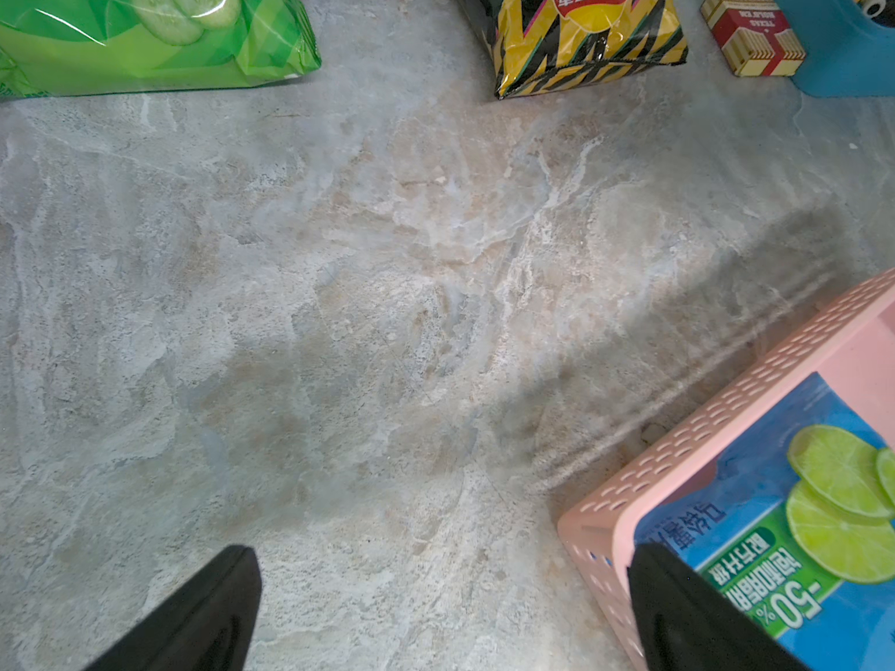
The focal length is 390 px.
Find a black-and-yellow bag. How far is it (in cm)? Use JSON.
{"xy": [564, 37], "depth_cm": 29.2}
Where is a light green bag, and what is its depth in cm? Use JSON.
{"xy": [89, 40], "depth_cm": 22.3}
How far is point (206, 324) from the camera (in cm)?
23.1
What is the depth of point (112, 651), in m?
0.064
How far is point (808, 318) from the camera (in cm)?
29.7
